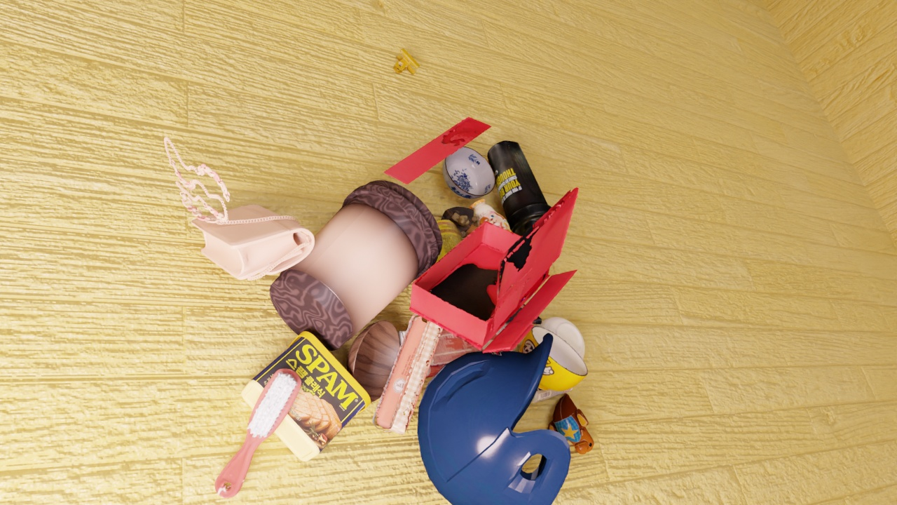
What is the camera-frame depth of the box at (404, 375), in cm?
93.7
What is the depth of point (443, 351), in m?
1.030
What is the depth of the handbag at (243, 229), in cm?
85.3
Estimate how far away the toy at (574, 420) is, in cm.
110.9
